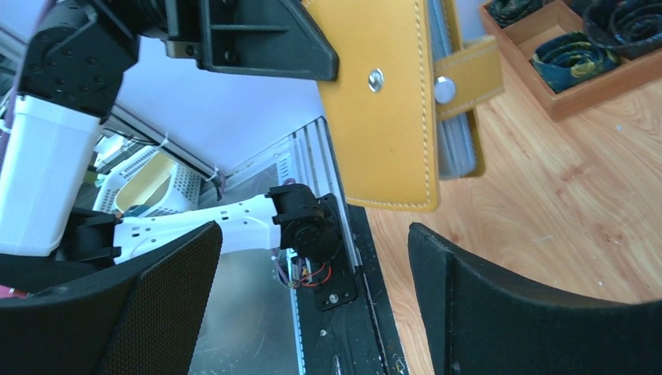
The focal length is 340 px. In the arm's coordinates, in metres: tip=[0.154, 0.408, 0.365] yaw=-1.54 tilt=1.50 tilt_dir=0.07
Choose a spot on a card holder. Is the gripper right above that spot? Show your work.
Card holder: pixel (403, 144)
Spot straight below the gripper: (463, 352)
Offset right in the image ~ 0.048 m (as if seen from straight overhead; perspective puts the point's pixel left of the landing spot)
Offset up in the image ~ 0.021 m
Image right, in the arm's axes = (cos(yaw), sin(yaw)) = (cos(-1.54), sin(-1.54)) = (0.031, -1.000)
Image up, in the arm's axes = (-sin(yaw), cos(yaw)) = (1.000, 0.031)
Move = offset right * image right + offset up * image up = 0.048 * (0.031, -1.000) + 0.021 * (1.000, 0.031) = (0.022, -0.047) m
Target = tip + move = (0.154, 0.408) + (0.022, -0.047) = (0.176, 0.361) m
Length of the move = sqrt(0.022**2 + (-0.047)**2) = 0.052 m
Lined up (within 0.02 m)? 0.052 >= 0.02, so no
